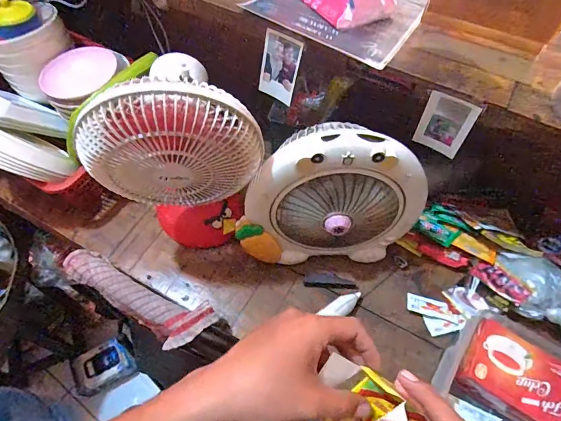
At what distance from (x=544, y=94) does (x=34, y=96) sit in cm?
89.6

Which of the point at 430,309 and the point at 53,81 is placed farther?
the point at 53,81

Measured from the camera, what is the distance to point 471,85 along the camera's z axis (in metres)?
0.447

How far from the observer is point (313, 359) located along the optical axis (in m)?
0.294

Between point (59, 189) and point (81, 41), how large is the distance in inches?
13.57

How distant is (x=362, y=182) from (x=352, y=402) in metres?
0.270

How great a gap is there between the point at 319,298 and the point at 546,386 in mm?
321

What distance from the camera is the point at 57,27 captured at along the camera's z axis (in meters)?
0.724

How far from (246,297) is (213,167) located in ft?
0.837

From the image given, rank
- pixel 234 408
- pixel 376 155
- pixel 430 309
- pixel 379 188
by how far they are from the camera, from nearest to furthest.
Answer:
pixel 234 408 < pixel 376 155 < pixel 379 188 < pixel 430 309

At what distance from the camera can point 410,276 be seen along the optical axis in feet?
2.109

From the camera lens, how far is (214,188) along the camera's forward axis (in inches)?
19.65

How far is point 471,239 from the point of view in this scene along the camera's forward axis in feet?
2.089

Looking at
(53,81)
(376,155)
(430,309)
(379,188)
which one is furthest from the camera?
(53,81)

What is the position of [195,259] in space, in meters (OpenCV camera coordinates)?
(-0.146, 0.085, 0.655)

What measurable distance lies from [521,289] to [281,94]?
0.466 meters

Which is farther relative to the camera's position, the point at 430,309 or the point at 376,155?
the point at 430,309

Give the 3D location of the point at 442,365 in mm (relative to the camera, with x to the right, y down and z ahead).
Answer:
(221, 210, 514)

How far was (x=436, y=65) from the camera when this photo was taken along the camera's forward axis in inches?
18.09

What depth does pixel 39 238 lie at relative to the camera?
3.193 ft

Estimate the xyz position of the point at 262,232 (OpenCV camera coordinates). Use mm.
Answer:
(-27, 34, 577)

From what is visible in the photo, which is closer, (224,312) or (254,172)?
(254,172)

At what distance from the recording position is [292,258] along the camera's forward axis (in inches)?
24.81
